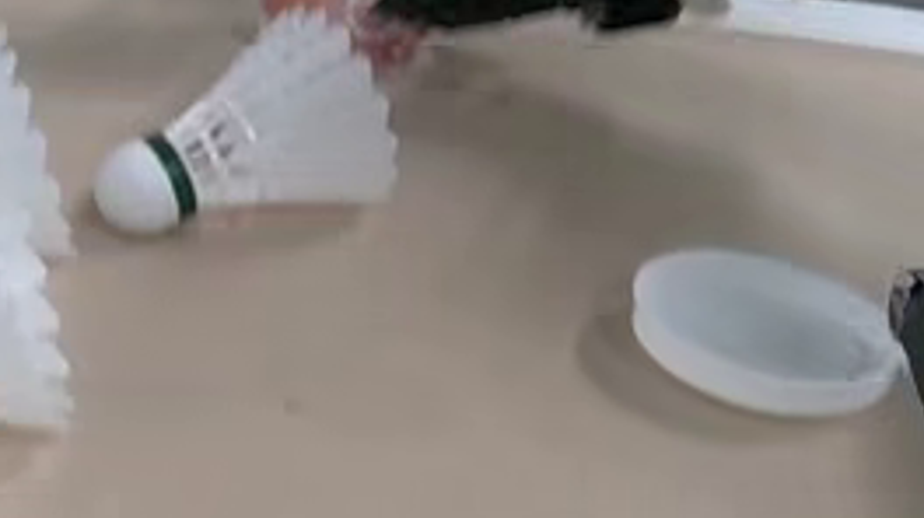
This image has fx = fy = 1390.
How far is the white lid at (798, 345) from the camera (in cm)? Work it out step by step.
True span ≈ 6.4 cm
Edge pixels: (635, 291), (891, 377)
Apparent span = √((891 − 635)² + (377 − 291)²) = 270 px
Distance from the camera = focal length × true span / apparent span = 1390 × 6.4 / 270 = 32.9 cm
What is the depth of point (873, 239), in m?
0.417
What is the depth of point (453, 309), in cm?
35.1
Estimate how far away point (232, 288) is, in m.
0.351
